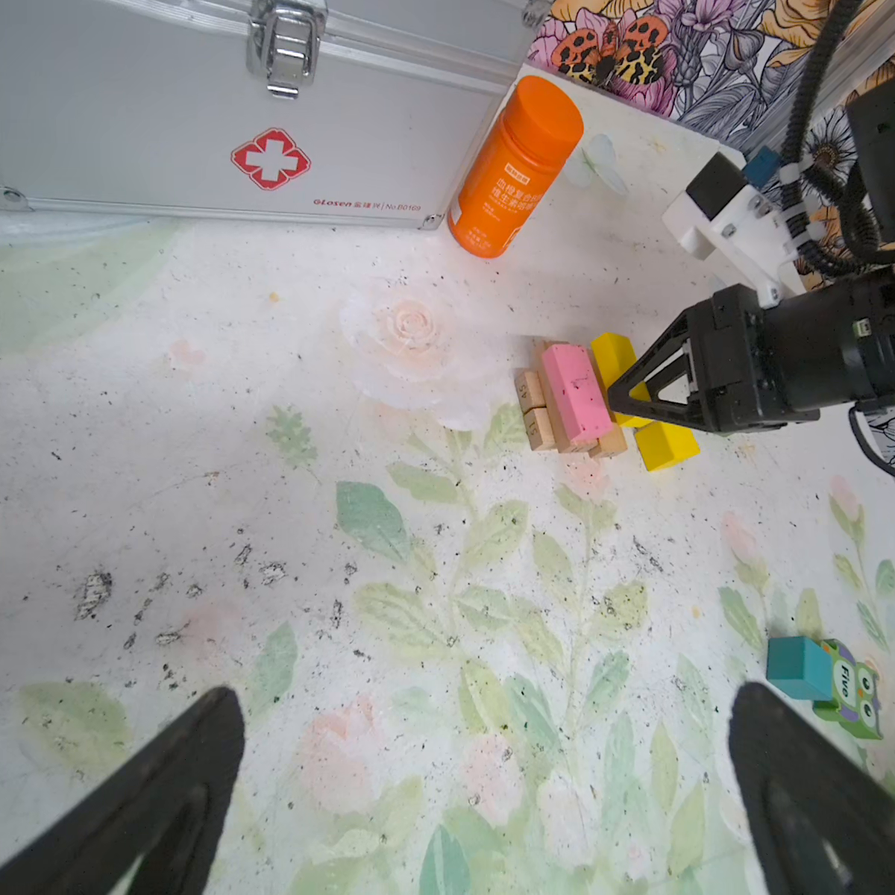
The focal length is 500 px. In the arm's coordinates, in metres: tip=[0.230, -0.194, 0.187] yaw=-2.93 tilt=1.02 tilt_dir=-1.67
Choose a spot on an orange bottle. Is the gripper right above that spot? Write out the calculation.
Orange bottle: pixel (515, 167)
Going straight down, the gripper lands at: (311, 717)
Error right in the picture ~ 0.068 m
Error up in the picture ~ 0.296 m
Picture right, in the arm's axes = (cos(yaw), sin(yaw)) = (cos(-2.93), sin(-2.93)) = (-0.978, -0.210)
Picture up, in the arm's axes = (-sin(yaw), cos(yaw)) = (0.210, -0.978)
Move = error right * picture right + error up * picture up = 0.068 * (-0.978, -0.210) + 0.296 * (0.210, -0.978) = (-0.004, -0.304) m
Goal = tip + move = (0.230, -0.194) + (-0.004, -0.304) = (0.226, -0.498) m
Distance to move = sqrt((-0.004)**2 + (-0.304)**2) = 0.304 m
Lined up (within 0.02 m)? 0.304 >= 0.02, so no
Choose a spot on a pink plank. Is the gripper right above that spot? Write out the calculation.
Pink plank: pixel (573, 392)
Going straight down, the gripper lands at: (311, 717)
Error right in the picture ~ 0.128 m
Error up in the picture ~ 0.174 m
Picture right, in the arm's axes = (cos(yaw), sin(yaw)) = (cos(-2.93), sin(-2.93)) = (-0.978, -0.210)
Picture up, in the arm's axes = (-sin(yaw), cos(yaw)) = (0.210, -0.978)
Move = error right * picture right + error up * picture up = 0.128 * (-0.978, -0.210) + 0.174 * (0.210, -0.978) = (-0.089, -0.197) m
Goal = tip + move = (0.230, -0.194) + (-0.089, -0.197) = (0.141, -0.391) m
Distance to move = sqrt((-0.089)**2 + (-0.197)**2) = 0.216 m
Lined up (within 0.02 m)? 0.216 >= 0.02, so no
